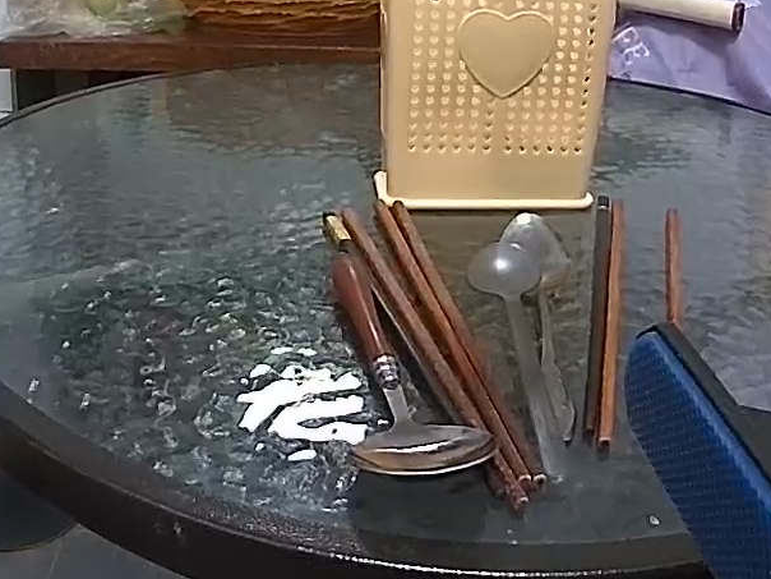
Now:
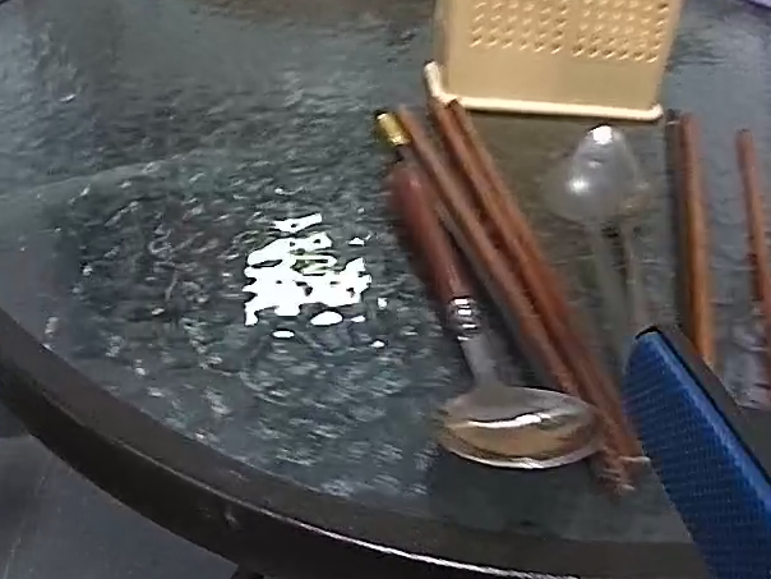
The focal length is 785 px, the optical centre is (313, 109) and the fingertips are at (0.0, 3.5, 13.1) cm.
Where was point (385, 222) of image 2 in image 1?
[325, 303]
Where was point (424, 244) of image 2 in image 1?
[357, 318]
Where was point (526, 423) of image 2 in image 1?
[433, 448]
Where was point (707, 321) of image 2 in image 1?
[613, 372]
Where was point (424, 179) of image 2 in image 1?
[362, 267]
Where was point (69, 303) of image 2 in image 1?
[49, 371]
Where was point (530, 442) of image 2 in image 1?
[432, 460]
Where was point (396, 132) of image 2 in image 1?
[341, 230]
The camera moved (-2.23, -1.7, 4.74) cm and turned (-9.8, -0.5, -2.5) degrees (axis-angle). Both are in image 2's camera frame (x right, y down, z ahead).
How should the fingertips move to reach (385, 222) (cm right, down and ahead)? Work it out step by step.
In image 1: (325, 303)
Lens distortion: small
Corrected for the turn = (325, 303) rotated by (9.8, 0.5, 2.5) degrees = (326, 166)
Parallax in x = 326 - 385 = -59 px
Pixels from centre = 326 - 313 = 13 px
Depth = (focal length × move right - pixels from centre × move ahead) / parallax = (785 × (-2.23) - 13 × 4.74) / (-59) = (-1750.55 - 61.62) / (-59) = -1812.17 / (-59) = 30.7 cm
Right of the camera = (x - centre x) × depth / focal length = (385 - 313) × 30.7 / 785 = 2.8 cm
Down from the camera = (y - centre y) × depth / focal length = (222 - 109) × 30.7 / 785 = 4.4 cm
From the fingertips = (right, down, depth) - fingertips = (2.8, 4.4, 30.7) - (0.0, 3.5, 13.1) = (2.8, 0.9, 17.6) cm
Between the fingers? no
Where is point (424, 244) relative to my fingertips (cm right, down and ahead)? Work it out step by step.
In image 1: (357, 318)
Lens distortion: small
Corrected for the turn = (357, 318) rotated by (9.8, 0.5, 2.5) degrees = (356, 181)
Parallax in x = 356 - 424 = -68 px
Pixels from centre = 356 - 313 = 43 px
Depth = (focal length × move right - pixels from centre × move ahead) / parallax = (785 × (-2.23) - 43 × 4.74) / (-68) = (-1750.55 - 203.82) / (-68) = -1954.37 / (-68) = 28.7 cm
Right of the camera = (x - centre x) × depth / focal length = (424 - 313) × 28.7 / 785 = 4.1 cm
Down from the camera = (y - centre y) × depth / focal length = (244 - 109) × 28.7 / 785 = 4.9 cm
From the fingertips = (right, down, depth) - fingertips = (4.1, 4.9, 28.7) - (0.0, 3.5, 13.1) = (4.1, 1.4, 15.6) cm
Between the fingers? no
